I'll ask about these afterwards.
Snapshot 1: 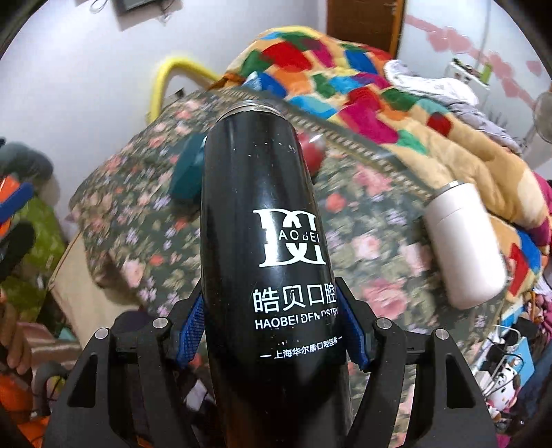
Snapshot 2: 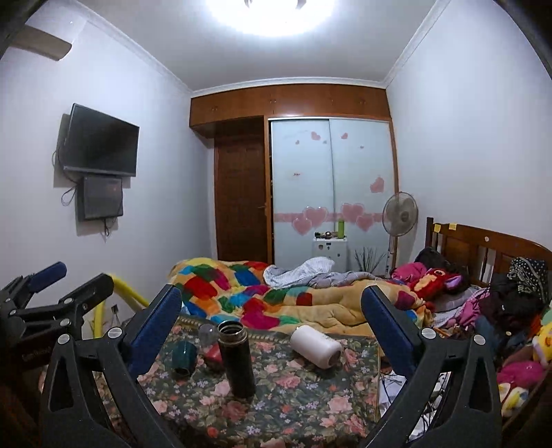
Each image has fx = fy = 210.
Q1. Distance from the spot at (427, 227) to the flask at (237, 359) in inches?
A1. 69.6 inches

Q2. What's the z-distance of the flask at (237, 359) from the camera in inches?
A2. 13.9 inches

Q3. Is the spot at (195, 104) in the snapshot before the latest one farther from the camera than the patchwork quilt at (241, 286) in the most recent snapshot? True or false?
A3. false

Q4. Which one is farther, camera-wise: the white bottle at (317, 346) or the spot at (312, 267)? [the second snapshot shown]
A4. the spot at (312, 267)

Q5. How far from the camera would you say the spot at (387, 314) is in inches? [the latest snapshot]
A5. 3.5 inches

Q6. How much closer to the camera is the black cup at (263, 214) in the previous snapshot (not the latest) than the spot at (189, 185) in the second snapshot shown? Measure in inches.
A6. 96.8 inches

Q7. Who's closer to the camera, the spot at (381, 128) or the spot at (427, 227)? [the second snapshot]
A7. the spot at (427, 227)

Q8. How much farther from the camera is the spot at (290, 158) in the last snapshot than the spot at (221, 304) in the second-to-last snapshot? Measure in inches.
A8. 88.9 inches

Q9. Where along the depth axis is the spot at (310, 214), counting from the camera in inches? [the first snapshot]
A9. 3.7 inches

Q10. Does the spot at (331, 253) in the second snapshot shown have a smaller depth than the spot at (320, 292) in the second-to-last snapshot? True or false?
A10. false

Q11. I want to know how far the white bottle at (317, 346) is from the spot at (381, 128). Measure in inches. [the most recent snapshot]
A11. 99.5 inches

